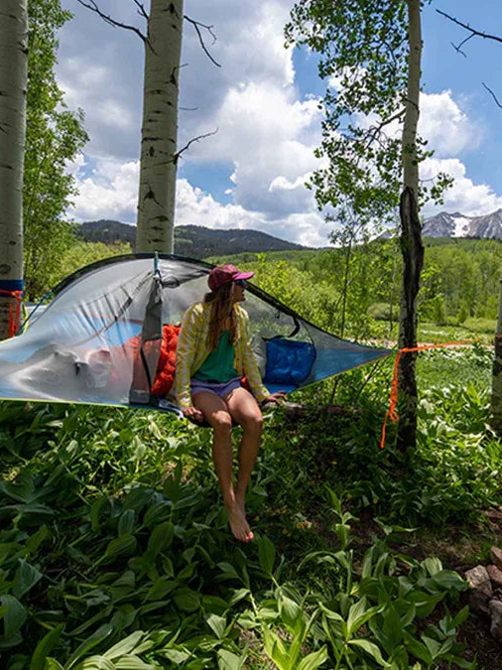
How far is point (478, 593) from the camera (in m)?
2.342
